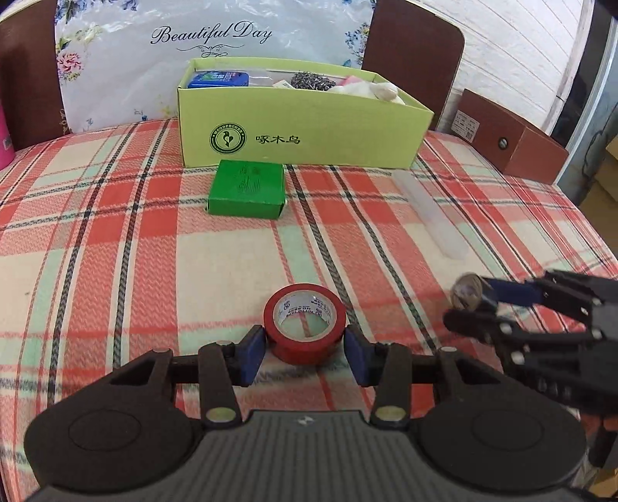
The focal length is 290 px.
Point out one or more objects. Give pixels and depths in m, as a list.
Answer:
- plaid bedspread (115, 270): 0.179 m
- red tape roll (304, 328): 0.167 m
- translucent stick (429, 212): 0.294 m
- small dark-green box (246, 189): 0.229 m
- brown box (509, 142): 0.399 m
- light-green open box (301, 131): 0.271 m

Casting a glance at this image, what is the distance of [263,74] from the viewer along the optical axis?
33.6 cm

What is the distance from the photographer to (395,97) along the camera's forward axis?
0.857ft

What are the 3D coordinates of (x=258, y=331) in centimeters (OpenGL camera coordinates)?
(-2.3, -3.4, -13.7)

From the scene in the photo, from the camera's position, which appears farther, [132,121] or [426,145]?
[426,145]

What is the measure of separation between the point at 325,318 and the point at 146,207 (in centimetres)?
18.0

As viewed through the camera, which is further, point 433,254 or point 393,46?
point 393,46

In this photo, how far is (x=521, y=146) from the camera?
38.9 cm

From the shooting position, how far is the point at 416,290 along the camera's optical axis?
217mm

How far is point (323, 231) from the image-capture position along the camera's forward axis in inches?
9.44

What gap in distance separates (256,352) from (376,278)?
123mm

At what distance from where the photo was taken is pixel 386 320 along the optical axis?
192 millimetres

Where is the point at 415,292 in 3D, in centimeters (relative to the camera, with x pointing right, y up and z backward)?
(8.8, -2.5, -21.5)

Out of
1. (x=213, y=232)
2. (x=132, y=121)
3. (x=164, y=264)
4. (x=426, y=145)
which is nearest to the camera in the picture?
(x=164, y=264)

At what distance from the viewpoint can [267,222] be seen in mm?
236

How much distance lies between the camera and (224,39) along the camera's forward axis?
0.304 m

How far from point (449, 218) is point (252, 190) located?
0.733ft

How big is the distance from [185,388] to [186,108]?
0.746ft
